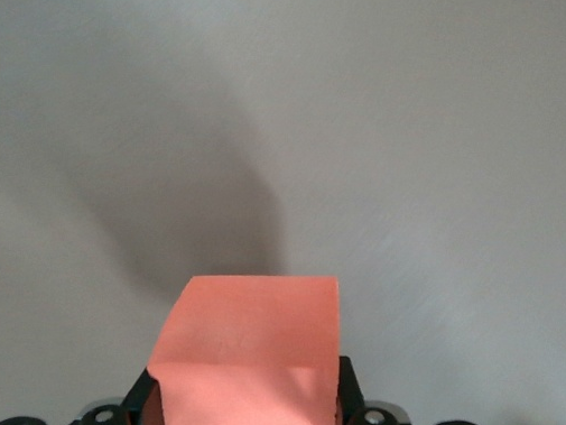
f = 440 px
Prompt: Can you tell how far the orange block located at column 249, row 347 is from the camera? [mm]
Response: 135 mm

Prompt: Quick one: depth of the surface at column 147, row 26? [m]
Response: 0.205 m

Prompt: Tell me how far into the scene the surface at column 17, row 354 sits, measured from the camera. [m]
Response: 0.238 m

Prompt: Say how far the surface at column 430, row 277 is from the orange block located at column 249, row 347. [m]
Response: 0.146 m

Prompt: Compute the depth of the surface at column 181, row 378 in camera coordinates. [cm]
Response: 13.1 cm

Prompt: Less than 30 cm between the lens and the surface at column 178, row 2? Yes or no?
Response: Yes

